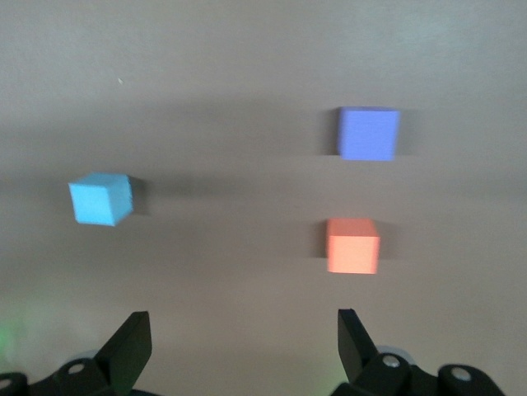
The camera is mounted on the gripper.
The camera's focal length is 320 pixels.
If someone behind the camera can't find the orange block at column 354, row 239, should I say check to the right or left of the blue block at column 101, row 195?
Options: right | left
right
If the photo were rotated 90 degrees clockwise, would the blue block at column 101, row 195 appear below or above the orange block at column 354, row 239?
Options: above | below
above
